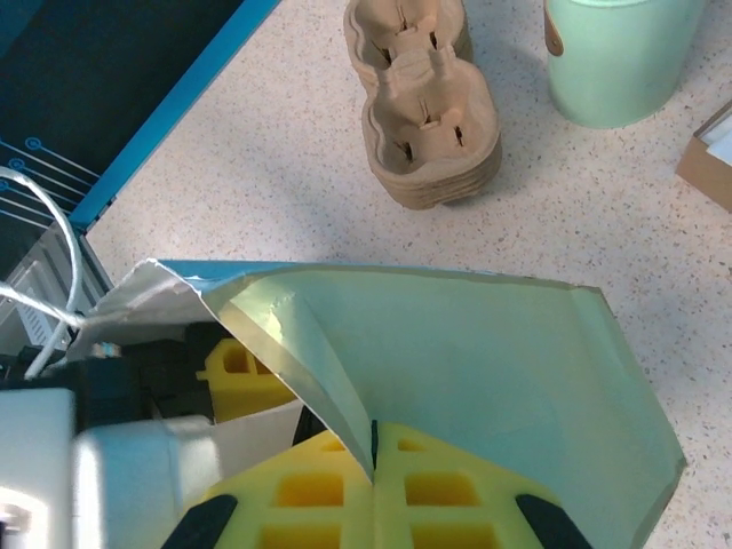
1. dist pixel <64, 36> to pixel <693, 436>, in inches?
30.1 inches
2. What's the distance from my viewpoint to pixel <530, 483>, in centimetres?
6.6 centimetres
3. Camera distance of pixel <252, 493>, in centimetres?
6.4 centimetres
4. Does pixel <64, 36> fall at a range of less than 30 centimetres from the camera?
Nope
